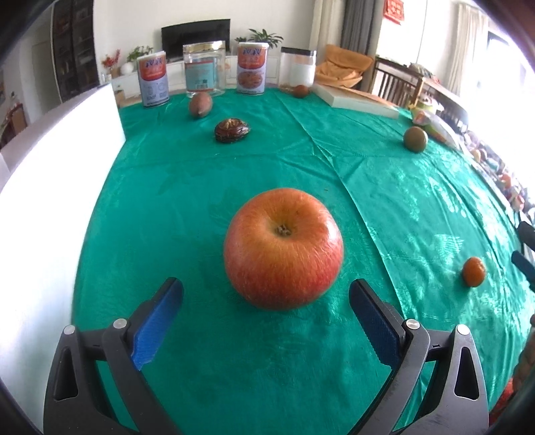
Grasp planning: width of the large red apple at [283, 253]? About 2.3 inches.
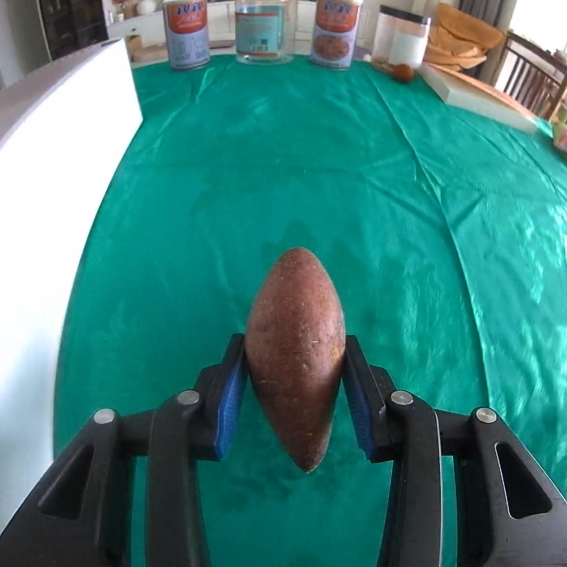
Grasp planning: width of the reddish-brown sweet potato at [294, 339]? About 1.3 inches.
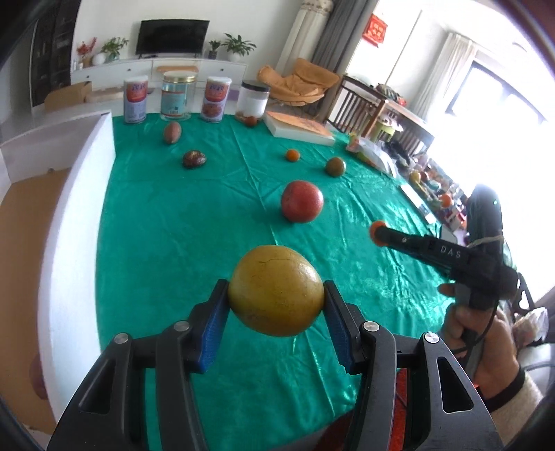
Grasp planning: width of the big red fruit at [301, 198]? About 2.6 inches.
